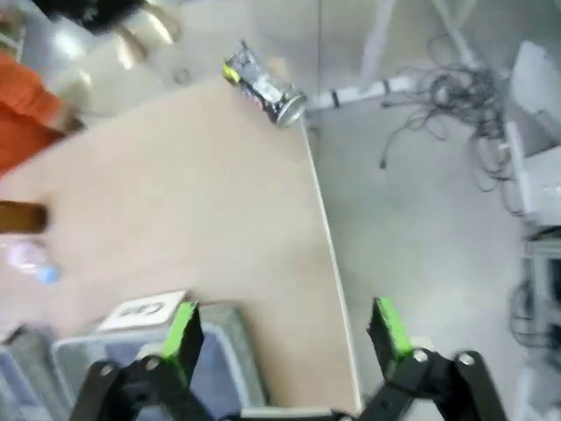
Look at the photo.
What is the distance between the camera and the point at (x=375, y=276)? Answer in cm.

~120.5 centimetres

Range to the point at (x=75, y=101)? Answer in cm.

~139.9 centimetres

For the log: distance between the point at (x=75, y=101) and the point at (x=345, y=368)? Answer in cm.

~180.0 centimetres

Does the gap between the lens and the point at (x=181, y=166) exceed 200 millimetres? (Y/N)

Y

